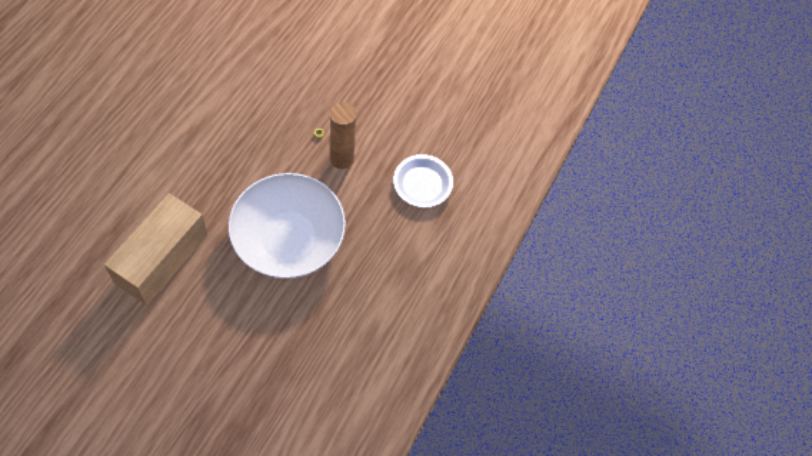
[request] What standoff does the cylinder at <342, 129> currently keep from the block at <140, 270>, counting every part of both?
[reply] around 0.144m
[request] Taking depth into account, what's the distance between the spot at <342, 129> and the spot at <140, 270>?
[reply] around 0.224m
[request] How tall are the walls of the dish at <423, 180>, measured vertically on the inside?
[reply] around 0.007m
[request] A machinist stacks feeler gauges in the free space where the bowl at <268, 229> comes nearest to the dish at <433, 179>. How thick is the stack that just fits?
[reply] around 0.065m
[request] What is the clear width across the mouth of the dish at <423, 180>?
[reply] around 0.053m
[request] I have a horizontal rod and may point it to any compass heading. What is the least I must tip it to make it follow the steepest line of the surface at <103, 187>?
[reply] around 0°
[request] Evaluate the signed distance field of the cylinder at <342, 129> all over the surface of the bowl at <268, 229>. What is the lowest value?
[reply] around 0.036m
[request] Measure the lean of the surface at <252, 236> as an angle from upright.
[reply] around 59°
